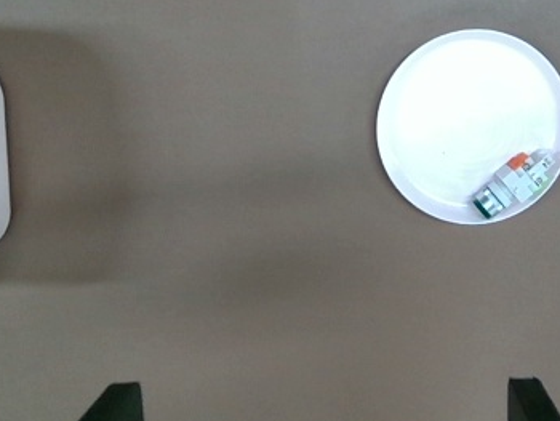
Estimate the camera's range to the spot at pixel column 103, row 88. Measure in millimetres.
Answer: Depth: 623 mm.
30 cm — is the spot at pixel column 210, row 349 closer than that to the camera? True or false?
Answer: false
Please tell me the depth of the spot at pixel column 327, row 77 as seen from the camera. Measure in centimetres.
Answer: It's roughly 58.7 cm from the lens.
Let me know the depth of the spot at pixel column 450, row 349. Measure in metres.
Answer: Approximately 0.630 m.
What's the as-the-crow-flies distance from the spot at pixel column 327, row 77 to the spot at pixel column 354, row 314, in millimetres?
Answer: I get 240 mm.
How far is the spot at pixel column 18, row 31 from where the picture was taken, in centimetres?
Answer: Looks like 62.2 cm.
